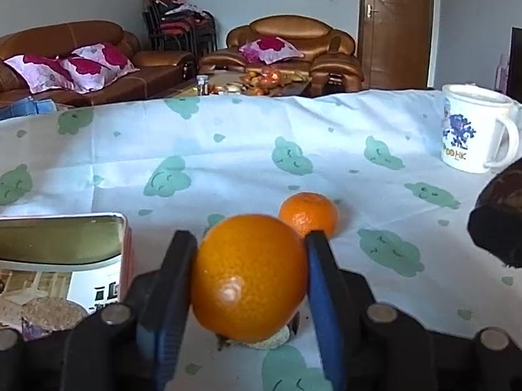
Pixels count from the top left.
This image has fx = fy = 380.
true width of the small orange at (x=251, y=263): 1.3 in
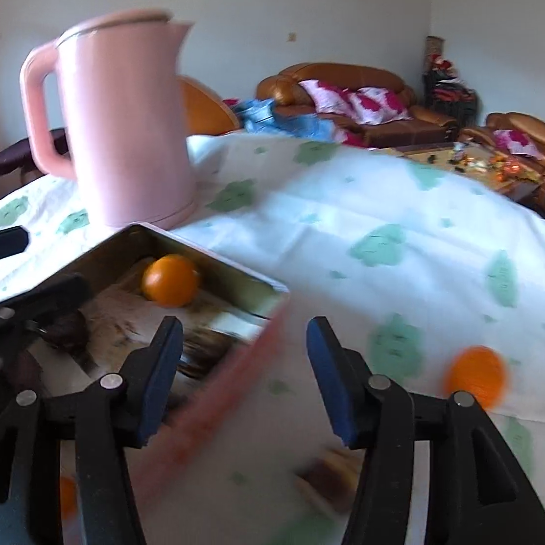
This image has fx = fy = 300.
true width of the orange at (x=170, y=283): 1.6 in
